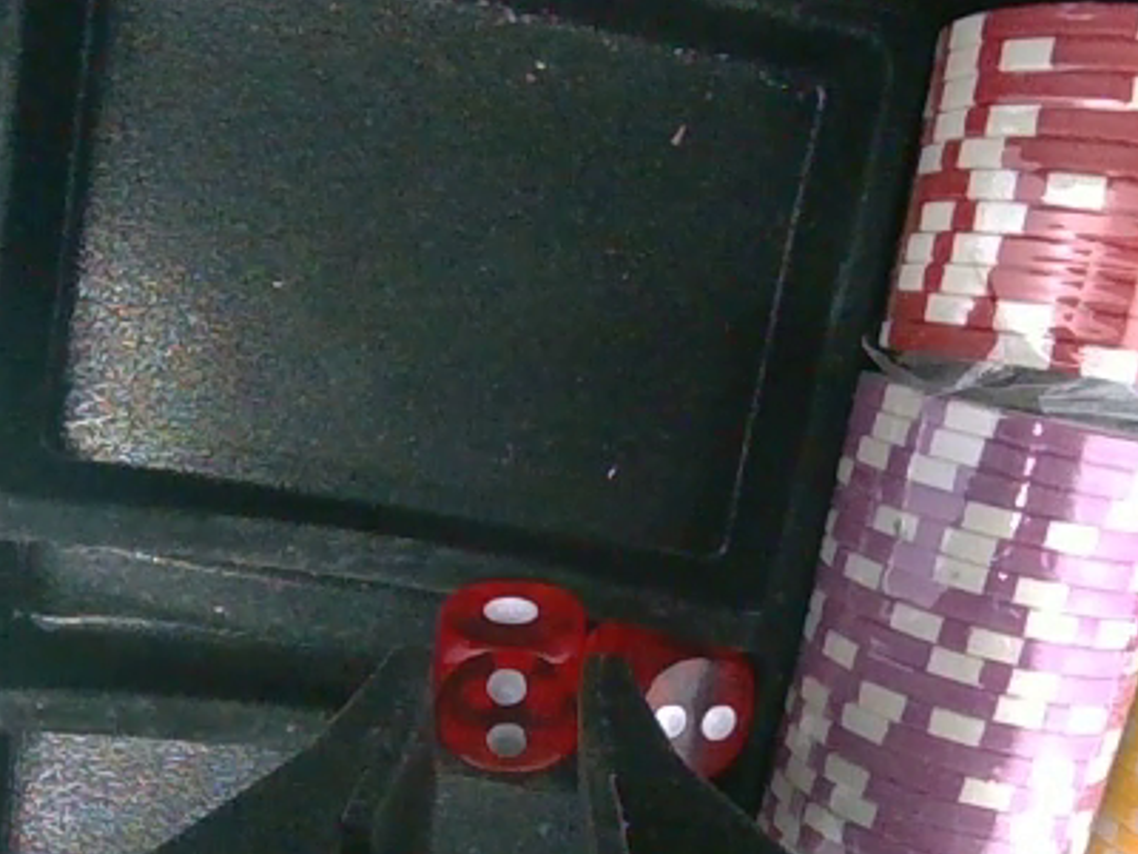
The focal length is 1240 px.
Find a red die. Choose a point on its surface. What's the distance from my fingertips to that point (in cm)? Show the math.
Where the fingertips would meet: at (506, 676), depth ≈ 14.9 cm
Red die: at (695, 681), depth ≈ 15.6 cm
Ahead = object depth - fingertip depth = 15.6 - 14.9 = 0.7 cm
Right of the fingertips ≈ 2.3 cm
Down from the fingertips ≈ 0.2 cm
Total distance = √(ahead² + right² + down²) = √(0.7² + 2.3² + 0.2²) = 2.4 cm
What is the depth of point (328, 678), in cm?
16.4
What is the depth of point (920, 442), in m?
0.137
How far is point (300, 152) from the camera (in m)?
0.154
